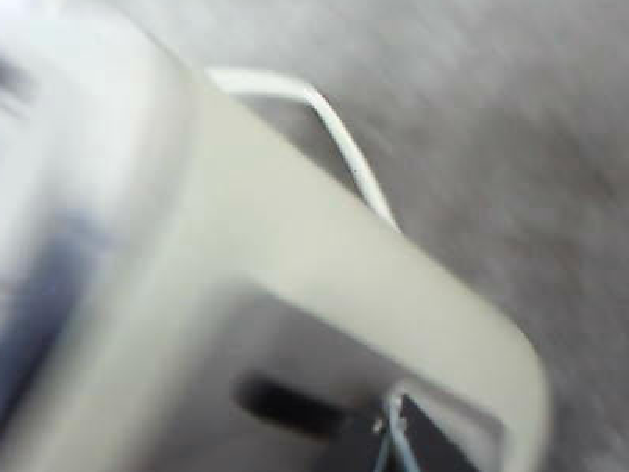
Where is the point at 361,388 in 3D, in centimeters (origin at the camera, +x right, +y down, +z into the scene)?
(0.9, 3.0, 13.8)

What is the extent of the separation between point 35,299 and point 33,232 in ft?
0.037

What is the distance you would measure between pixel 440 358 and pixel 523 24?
8.33 inches

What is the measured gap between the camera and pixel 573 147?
0.268 meters

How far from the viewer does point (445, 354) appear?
0.527 ft

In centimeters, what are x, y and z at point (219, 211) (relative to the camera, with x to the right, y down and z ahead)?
(-1.5, -0.4, 11.7)

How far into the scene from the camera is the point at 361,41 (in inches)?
15.47

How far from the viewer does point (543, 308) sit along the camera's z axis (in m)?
0.245

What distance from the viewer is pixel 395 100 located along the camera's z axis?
35.1cm

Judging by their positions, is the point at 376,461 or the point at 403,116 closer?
the point at 376,461

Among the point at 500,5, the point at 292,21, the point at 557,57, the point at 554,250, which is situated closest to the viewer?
the point at 554,250

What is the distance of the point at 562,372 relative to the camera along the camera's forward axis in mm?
229

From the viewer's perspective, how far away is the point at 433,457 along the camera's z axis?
10.1 centimetres

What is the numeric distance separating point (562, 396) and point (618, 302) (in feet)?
0.121

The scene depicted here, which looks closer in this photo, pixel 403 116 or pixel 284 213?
pixel 284 213

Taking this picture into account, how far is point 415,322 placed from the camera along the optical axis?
15.4cm

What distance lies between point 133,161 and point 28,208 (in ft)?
0.057

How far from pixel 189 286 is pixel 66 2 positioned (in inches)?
27.56

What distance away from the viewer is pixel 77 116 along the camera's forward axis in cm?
11.6

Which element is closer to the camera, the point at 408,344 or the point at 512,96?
the point at 408,344

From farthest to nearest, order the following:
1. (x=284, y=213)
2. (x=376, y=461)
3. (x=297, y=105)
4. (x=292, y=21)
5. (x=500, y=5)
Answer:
(x=292, y=21) → (x=297, y=105) → (x=500, y=5) → (x=284, y=213) → (x=376, y=461)

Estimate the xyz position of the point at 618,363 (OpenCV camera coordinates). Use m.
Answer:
(0.098, 0.041, 0.218)

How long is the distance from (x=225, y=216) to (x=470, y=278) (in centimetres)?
17.2
